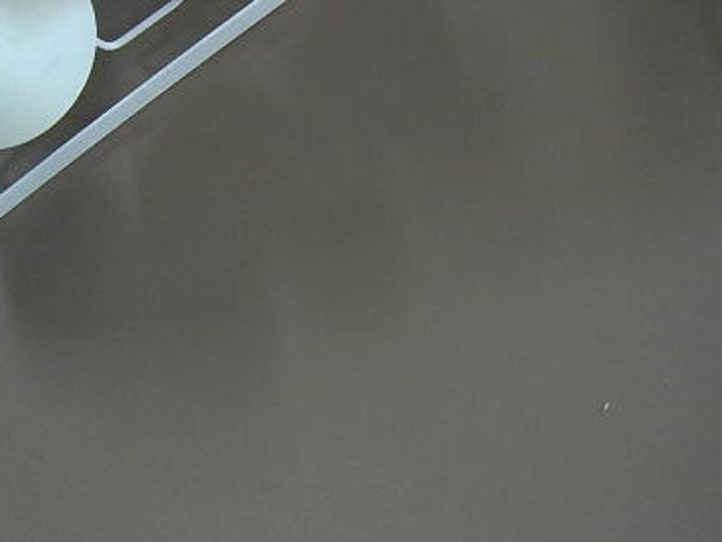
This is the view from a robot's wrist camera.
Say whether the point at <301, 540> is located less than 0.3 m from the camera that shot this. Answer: no
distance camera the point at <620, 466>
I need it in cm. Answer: The depth is 38 cm.
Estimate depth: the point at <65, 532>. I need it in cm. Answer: Depth: 42 cm.
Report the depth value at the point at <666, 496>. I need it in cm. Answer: The camera is 37 cm from the point at <666, 496>.
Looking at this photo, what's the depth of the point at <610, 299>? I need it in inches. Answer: 15 in, roughly.
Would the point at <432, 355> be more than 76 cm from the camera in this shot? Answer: no
